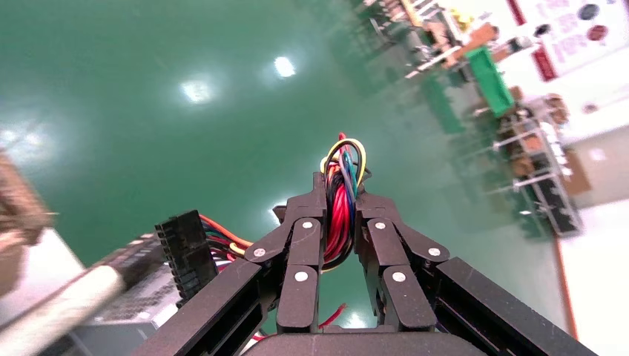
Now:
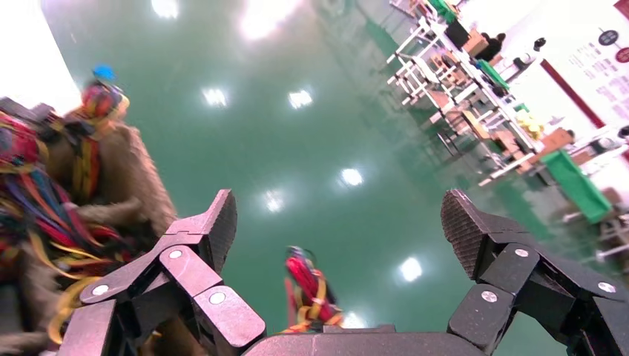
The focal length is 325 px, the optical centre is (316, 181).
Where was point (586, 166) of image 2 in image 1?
[502, 63]
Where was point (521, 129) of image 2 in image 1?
[452, 19]
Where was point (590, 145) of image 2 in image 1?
[510, 43]
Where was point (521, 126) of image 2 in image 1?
[453, 16]
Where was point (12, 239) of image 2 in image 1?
out of view
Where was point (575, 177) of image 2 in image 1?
[490, 74]
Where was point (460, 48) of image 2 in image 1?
out of view
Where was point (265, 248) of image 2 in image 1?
[178, 137]
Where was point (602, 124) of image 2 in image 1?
[523, 21]
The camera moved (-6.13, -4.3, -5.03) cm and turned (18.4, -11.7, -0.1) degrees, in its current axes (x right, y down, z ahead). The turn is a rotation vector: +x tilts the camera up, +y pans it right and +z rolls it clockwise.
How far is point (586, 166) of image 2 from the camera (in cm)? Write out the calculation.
Same point in image 1: (502, 63)
Lens distortion: small
Without the rotation = (502, 63) rotated by (-18.4, 11.7, 0.1) degrees = (586, 164)
Disparity in y = 164 - 166 = -2 px, too small to triangulate
Estimated depth ≈ 528.7 cm
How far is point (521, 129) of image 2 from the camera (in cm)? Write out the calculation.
Same point in image 1: (452, 19)
Lens distortion: small
Without the rotation = (452, 19) rotated by (-18.4, 11.7, 0.1) degrees = (519, 125)
Disparity in y = 125 - 129 = -4 px, too small to triangulate
Estimated depth ≈ 335.6 cm
